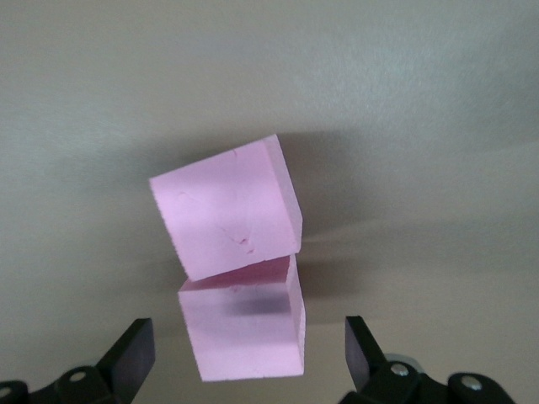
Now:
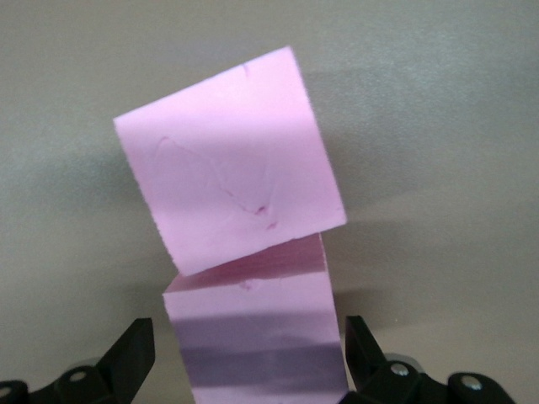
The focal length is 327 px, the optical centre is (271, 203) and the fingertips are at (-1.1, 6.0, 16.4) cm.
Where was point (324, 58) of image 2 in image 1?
[299, 124]
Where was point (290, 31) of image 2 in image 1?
[273, 104]
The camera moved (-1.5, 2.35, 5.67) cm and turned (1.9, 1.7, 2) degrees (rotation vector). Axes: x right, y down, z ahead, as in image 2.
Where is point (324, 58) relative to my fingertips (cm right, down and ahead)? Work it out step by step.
In image 1: (299, 124)
Lens distortion: small
Without the rotation = (299, 124) rotated by (-1.9, -1.7, -2) degrees = (287, 135)
Shift in y = 135 - 58 = 77 px
Pixels from centre = 135 - 203 = -68 px
Depth = (focal length * move down - pixels from centre * move ahead) / shift = (327 * 2.35 - (-68) * 5.67) / 77 = (768.45 - (-385.56)) / 77 = 1154.01 / 77 = 15.0 cm
Right of the camera = (x - centre x) * depth / focal length = (324 - 271) * 15.0 / 327 = 2.4 cm
Down from the camera = (y - centre y) * depth / focal length = (58 - 203) * 15.0 / 327 = -6.7 cm
Offset = (right, down, depth) - fingertips = (2.4, -6.7, 15.0) - (-1.1, 6.0, 16.4) = (3.5, -12.7, -1.4) cm
Between the fingers? no
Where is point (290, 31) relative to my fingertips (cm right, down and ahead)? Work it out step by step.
In image 1: (273, 104)
Lens distortion: small
Without the rotation = (273, 104) rotated by (-1.9, -1.7, -2) degrees = (260, 116)
Shift in y = 116 - 31 = 85 px
Pixels from centre = 116 - 203 = -87 px
Depth = (focal length * move down - pixels from centre * move ahead) / shift = (327 * 2.35 - (-87) * 5.67) / 85 = (768.45 - (-493.29)) / 85 = 1261.74 / 85 = 14.8 cm
Right of the camera = (x - centre x) * depth / focal length = (290 - 271) * 14.8 / 327 = 0.9 cm
Down from the camera = (y - centre y) * depth / focal length = (31 - 203) * 14.8 / 327 = -7.8 cm
Offset = (right, down, depth) - fingertips = (0.9, -7.8, 14.8) - (-1.1, 6.0, 16.4) = (2.0, -13.8, -1.6) cm
Between the fingers? no
